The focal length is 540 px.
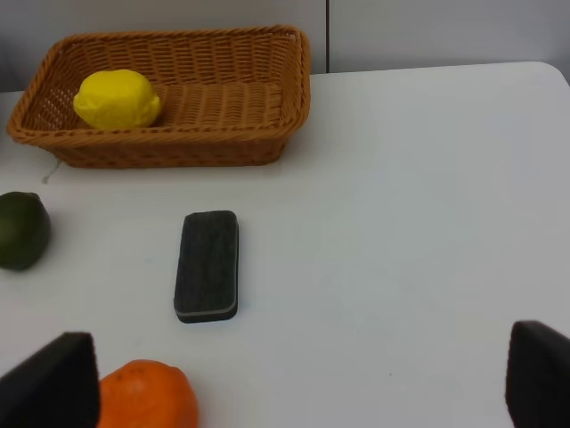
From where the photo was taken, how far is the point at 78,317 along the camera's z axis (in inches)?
17.45

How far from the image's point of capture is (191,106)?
2.073 feet

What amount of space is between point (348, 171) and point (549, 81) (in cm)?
28.0

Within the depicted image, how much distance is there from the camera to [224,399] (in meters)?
0.391

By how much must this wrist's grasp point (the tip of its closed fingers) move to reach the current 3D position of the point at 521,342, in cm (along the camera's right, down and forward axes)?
(4.5, -0.4, -0.8)

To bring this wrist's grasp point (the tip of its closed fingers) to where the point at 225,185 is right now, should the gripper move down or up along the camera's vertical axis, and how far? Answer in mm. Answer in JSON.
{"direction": "up", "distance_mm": 59}

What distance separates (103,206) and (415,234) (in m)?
0.296

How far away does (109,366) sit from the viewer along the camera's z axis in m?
0.413

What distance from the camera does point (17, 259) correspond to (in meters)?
0.458

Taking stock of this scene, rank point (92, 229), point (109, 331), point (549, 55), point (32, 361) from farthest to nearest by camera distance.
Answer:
point (549, 55) > point (92, 229) > point (109, 331) > point (32, 361)

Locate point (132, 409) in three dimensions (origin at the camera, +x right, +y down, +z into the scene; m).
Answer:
(-0.096, 0.120, 0.338)

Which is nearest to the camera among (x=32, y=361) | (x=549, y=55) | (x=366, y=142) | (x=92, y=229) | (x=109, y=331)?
(x=32, y=361)

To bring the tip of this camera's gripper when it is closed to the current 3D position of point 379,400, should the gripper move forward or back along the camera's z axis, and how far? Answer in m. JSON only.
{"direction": "forward", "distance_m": 0.265}

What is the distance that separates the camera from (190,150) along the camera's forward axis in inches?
20.60

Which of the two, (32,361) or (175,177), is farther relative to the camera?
(175,177)

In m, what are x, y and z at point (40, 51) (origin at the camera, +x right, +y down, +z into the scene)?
(-0.303, -0.201, 0.673)

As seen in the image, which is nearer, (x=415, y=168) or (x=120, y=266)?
(x=120, y=266)

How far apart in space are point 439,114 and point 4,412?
57.4cm

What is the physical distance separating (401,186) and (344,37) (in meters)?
0.237

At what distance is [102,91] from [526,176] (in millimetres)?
424

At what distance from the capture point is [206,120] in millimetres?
613

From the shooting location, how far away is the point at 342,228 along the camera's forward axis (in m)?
0.494

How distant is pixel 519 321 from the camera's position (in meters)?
0.422

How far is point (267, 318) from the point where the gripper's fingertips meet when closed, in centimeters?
31.9

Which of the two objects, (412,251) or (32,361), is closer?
(32,361)

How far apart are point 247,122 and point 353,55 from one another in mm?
177

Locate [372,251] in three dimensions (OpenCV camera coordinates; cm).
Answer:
(7.5, 3.2, 47.5)
